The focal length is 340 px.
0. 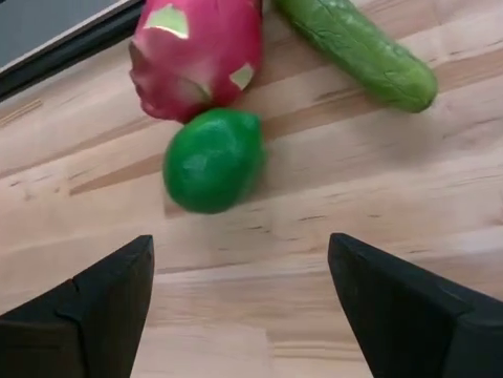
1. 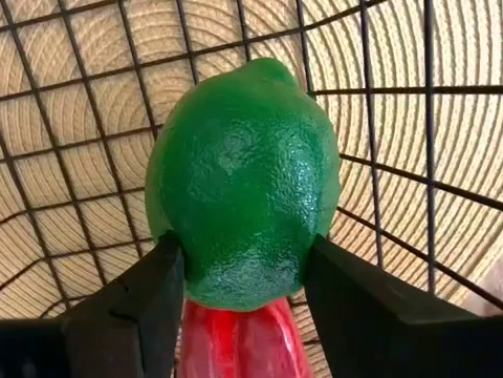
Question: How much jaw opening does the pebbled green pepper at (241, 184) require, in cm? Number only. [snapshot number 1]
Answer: 6.2

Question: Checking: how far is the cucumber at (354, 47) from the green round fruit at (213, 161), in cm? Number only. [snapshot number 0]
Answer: 11.6

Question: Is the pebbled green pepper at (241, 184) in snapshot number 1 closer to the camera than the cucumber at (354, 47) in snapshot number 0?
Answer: Yep.

